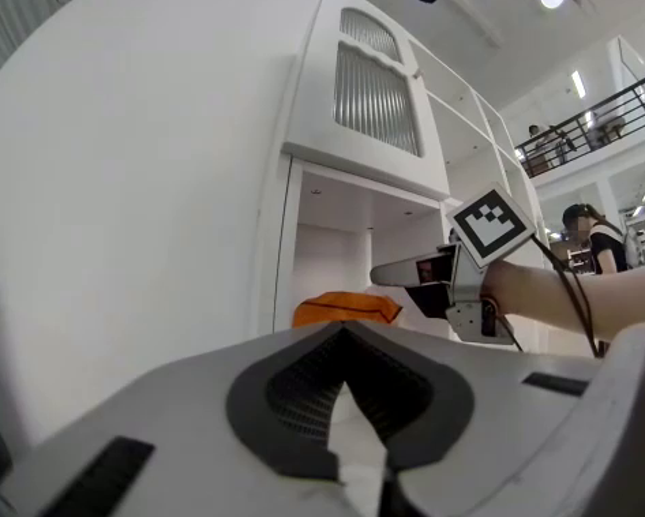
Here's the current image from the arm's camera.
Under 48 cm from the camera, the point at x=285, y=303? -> yes
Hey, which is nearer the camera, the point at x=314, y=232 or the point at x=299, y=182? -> the point at x=299, y=182
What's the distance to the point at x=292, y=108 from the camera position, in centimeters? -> 20 cm
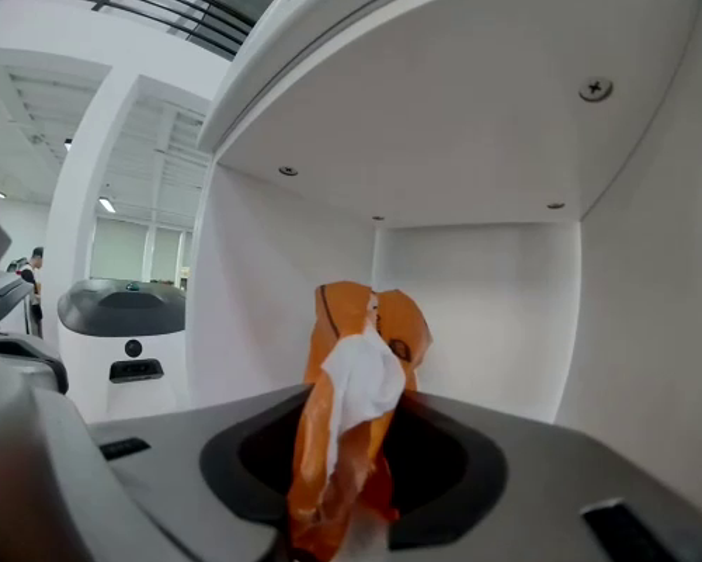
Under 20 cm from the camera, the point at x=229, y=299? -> yes
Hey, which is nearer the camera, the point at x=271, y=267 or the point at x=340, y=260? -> the point at x=271, y=267
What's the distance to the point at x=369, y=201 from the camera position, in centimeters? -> 20 cm
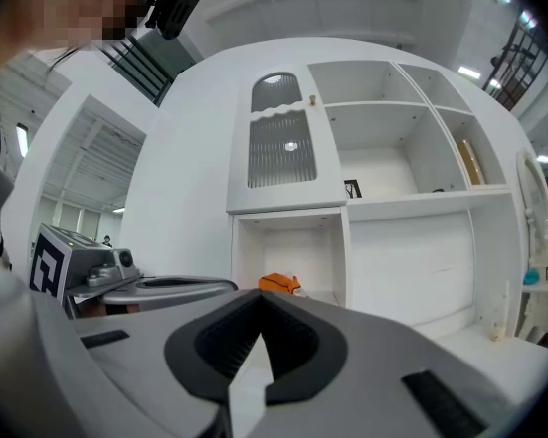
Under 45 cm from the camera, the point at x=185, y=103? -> no
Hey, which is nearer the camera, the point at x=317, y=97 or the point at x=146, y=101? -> the point at x=317, y=97
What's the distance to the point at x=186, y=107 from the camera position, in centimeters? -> 103 cm
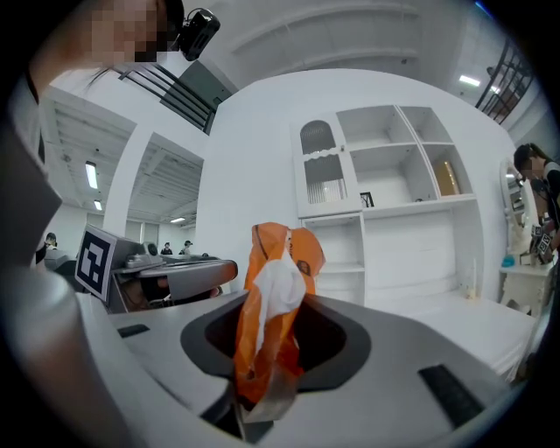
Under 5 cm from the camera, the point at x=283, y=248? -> no
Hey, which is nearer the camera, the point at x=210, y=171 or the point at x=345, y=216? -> the point at x=345, y=216
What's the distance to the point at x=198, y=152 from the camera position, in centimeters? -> 152 cm
